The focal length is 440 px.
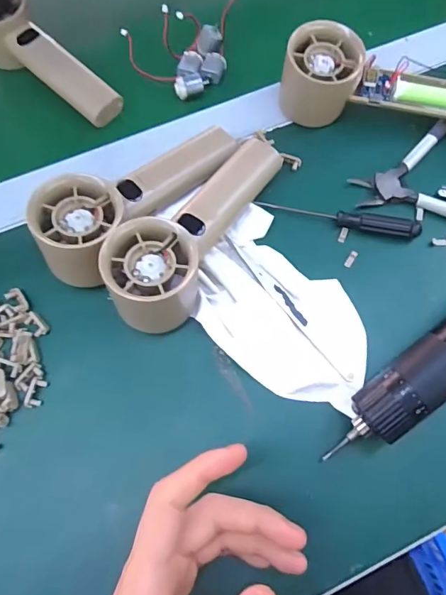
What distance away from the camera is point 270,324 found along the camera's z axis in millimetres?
301

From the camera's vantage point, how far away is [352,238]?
0.32 meters

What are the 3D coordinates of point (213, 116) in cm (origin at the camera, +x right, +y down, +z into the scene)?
(-0.7, -15.0, 35.6)

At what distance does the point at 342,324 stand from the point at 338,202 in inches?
3.82

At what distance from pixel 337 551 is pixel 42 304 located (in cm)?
24.5

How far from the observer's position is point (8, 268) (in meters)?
0.33

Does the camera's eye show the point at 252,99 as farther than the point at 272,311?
Yes

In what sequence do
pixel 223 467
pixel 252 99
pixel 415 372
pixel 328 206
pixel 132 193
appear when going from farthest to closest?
pixel 252 99 → pixel 328 206 → pixel 132 193 → pixel 415 372 → pixel 223 467

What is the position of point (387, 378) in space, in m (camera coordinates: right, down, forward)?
(0.098, 0.047, 0.264)

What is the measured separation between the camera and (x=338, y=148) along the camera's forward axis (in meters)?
0.35

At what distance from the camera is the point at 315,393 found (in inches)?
11.41

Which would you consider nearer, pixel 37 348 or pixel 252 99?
pixel 37 348

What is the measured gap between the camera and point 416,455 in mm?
279

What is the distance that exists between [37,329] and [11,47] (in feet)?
0.80

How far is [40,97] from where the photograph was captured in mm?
459

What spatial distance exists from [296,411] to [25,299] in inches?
7.88

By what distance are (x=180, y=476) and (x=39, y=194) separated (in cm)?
18.4

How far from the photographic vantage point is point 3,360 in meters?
0.30

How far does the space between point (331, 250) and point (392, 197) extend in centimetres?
6.3

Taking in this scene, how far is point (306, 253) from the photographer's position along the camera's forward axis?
321mm

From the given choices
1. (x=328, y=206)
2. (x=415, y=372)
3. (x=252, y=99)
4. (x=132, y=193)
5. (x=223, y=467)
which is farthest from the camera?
(x=252, y=99)

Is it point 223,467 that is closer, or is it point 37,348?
point 223,467

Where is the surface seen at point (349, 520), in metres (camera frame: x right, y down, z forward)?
(0.076, 0.131, 0.272)
